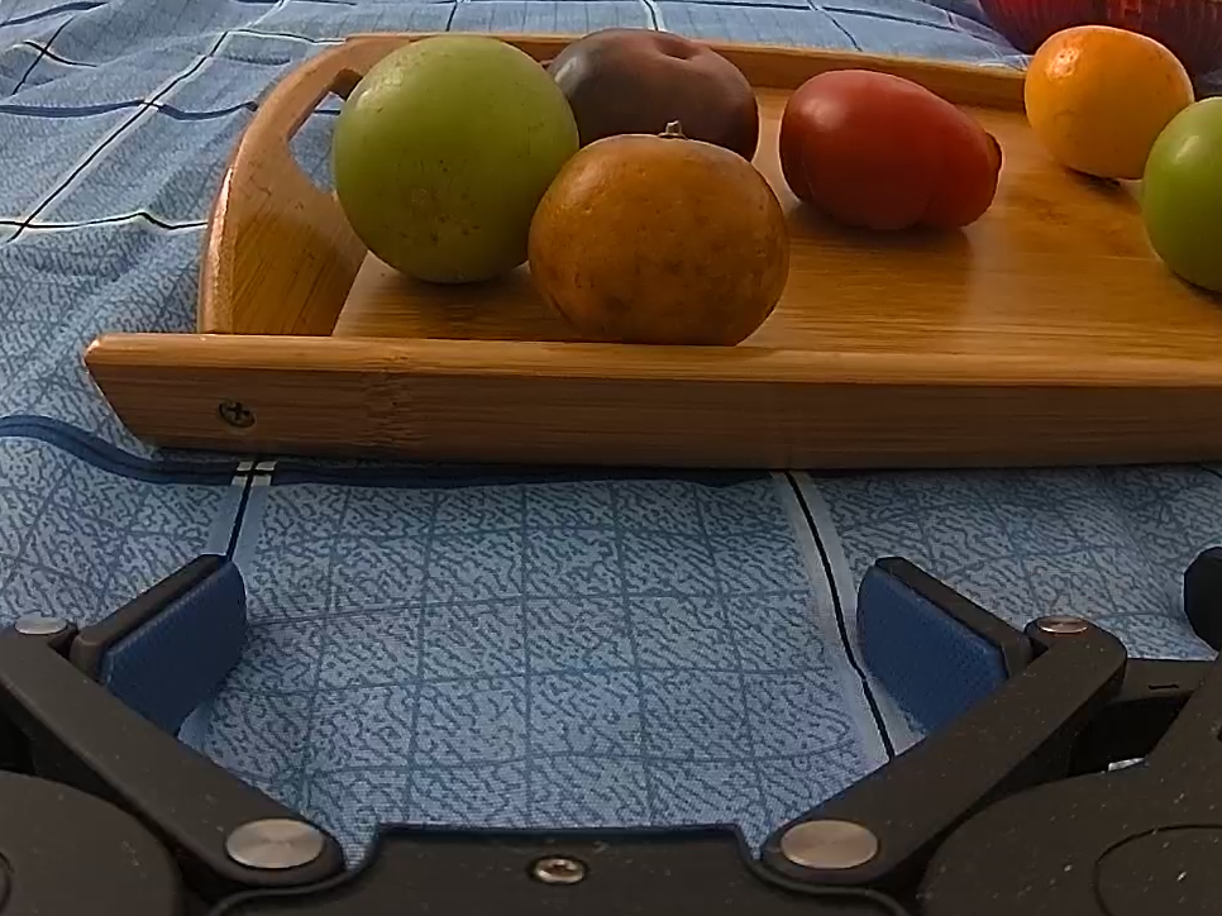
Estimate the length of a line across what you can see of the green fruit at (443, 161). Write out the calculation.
Real size: about 6.0 cm
Opposite edges: (393, 268), (501, 42)
Size in pixels = sqrt((501 - 393)^2 + (268 - 42)^2) = 250 px
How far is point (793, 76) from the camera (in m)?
0.39
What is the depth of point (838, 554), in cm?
16.6
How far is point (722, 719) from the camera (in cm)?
13.4
